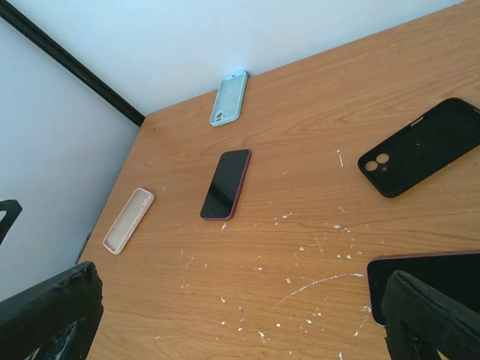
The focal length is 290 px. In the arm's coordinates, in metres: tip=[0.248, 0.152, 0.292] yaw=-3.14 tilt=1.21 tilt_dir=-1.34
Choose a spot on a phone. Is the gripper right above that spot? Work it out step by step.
Phone: at (219, 206)
Where the gripper would land: below the picture
Gap right in the picture ≈ -0.220 m
Gap up in the picture ≈ 0.249 m
Picture right, in the arm's axes = (cos(yaw), sin(yaw)) = (cos(-3.14), sin(-3.14)) = (-1.000, -0.002)
Picture up, in the arm's axes = (-sin(yaw), cos(yaw)) = (0.002, -1.000)
Move = gap right × picture right + gap up × picture up = -0.220 × (-1.000, -0.002) + 0.249 × (0.002, -1.000) = (0.220, -0.249) m
New position = tip + move = (0.248, 0.152) + (0.220, -0.249) = (0.468, -0.097) m
Distance to move = √(0.220² + (-0.249)²) = 0.332 m
Lined up (within 0.02 m)? 0.332 ≥ 0.02, so no
